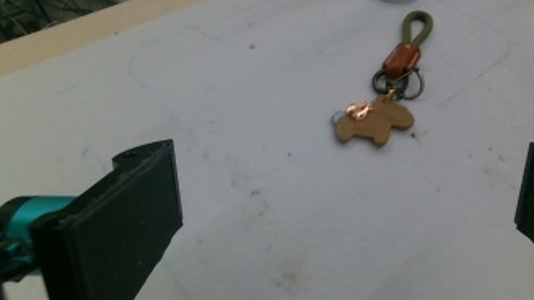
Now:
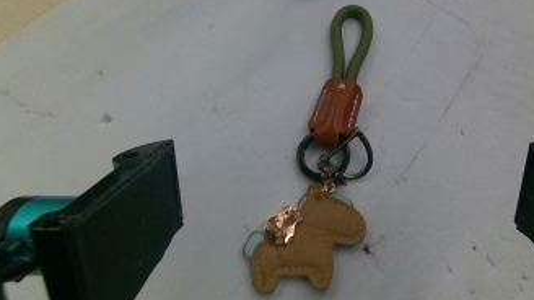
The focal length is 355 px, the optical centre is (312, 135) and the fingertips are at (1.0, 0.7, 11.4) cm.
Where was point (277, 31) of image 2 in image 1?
[366, 20]
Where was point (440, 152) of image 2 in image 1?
[472, 96]
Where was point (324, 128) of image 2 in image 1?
[393, 65]
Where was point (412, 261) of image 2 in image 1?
[444, 147]
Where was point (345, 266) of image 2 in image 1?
[397, 140]
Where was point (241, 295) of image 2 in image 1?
[327, 142]
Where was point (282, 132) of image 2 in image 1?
[363, 69]
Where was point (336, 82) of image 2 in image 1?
[404, 44]
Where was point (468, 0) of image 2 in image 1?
[505, 21]
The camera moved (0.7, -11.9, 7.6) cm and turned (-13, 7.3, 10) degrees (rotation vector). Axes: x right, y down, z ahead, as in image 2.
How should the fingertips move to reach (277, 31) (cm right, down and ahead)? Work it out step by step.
In image 1: (366, 20)
Lens distortion: small
Corrected for the turn = (366, 20) rotated by (13, -7.3, -10) degrees = (293, -81)
Disparity in y = -81 - 31 = -112 px
Pixels from centre = -81 - 135 = -216 px
Depth = (focal length * move down - pixels from centre * move ahead) / disparity = (355 * (-11.9) - (-216) * 7.6) / (-112) = (-4224.5 - (-1641.6)) / (-112) = -2582.9 / (-112) = 23.1 cm
Right of the camera = (x - centre x) * depth / focal length = (277 - 312) * 23.1 / 355 = -2.3 cm
Down from the camera = (y - centre y) * depth / focal length = (31 - 135) * 23.1 / 355 = -6.8 cm
Offset = (right, down, depth) - fingertips = (-2.3, -6.8, 23.1) - (1.0, 0.7, 11.4) = (-3.3, -7.5, 11.7) cm
Between the fingers? no
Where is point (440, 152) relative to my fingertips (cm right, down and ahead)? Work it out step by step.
In image 1: (472, 96)
Lens distortion: small
Corrected for the turn = (472, 96) rotated by (13, -7.3, -10) degrees = (412, -9)
Disparity in y = -9 - 152 = -161 px
Pixels from centre = -9 - 135 = -144 px
Depth = (focal length * move down - pixels from centre * move ahead) / disparity = (355 * (-11.9) - (-144) * 7.6) / (-161) = (-4224.5 - (-1094.4)) / (-161) = -3130.1 / (-161) = 19.4 cm
Right of the camera = (x - centre x) * depth / focal length = (440 - 312) * 19.4 / 355 = 7.0 cm
Down from the camera = (y - centre y) * depth / focal length = (152 - 135) * 19.4 / 355 = 0.9 cm
Offset = (right, down, depth) - fingertips = (7.0, 0.9, 19.4) - (1.0, 0.7, 11.4) = (6.0, 0.2, 8.0) cm
Between the fingers? no
